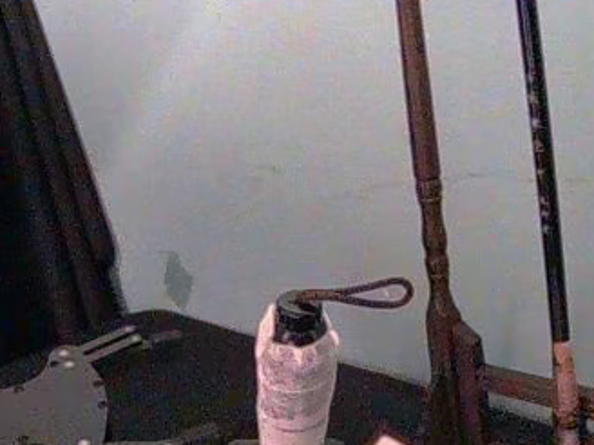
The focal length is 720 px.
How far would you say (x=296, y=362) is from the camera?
0.374 feet

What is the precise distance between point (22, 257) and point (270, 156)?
468mm

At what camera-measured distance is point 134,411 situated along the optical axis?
0.650 metres

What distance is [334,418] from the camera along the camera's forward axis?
564 millimetres

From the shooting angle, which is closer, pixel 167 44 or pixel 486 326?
pixel 486 326

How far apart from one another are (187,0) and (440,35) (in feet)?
0.933

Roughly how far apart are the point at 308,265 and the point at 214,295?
0.182 meters

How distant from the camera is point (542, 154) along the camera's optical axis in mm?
304

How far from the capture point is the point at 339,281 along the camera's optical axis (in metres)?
0.636

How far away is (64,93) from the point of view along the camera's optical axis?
91.1 cm

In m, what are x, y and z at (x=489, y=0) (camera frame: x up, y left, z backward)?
(0.137, -0.118, -0.448)

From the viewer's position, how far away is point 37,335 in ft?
3.183

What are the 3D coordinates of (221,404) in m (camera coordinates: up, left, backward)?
(-0.161, 0.067, -0.625)

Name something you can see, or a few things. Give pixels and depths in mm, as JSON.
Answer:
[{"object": "handle", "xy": [294, 398], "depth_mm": 119}]

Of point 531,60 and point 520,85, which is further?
point 520,85

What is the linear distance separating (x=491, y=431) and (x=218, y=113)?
411 millimetres

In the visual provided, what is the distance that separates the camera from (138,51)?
75.5 cm

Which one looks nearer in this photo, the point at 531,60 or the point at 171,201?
the point at 531,60
